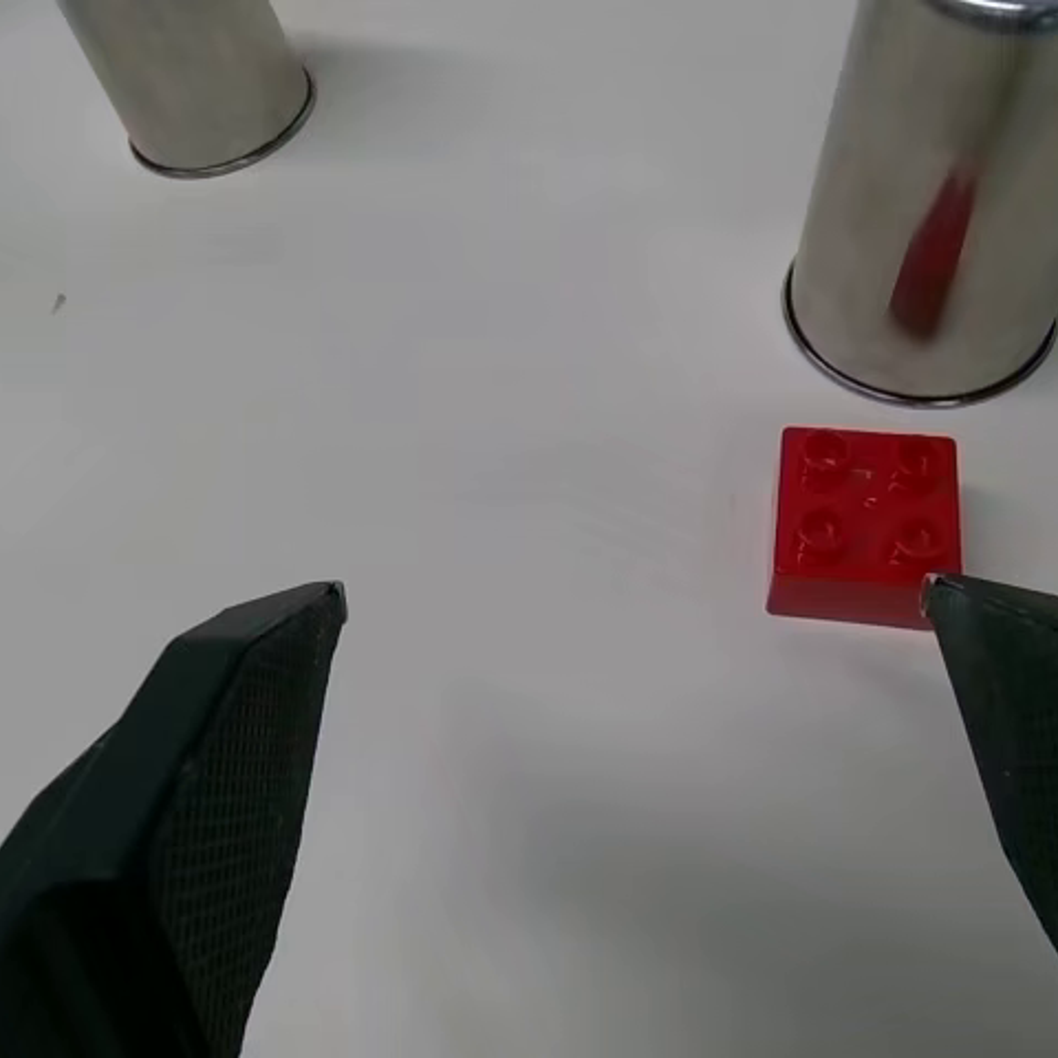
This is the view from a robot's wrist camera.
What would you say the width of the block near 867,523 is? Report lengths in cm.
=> 3.1
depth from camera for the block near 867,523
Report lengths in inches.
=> 6.1
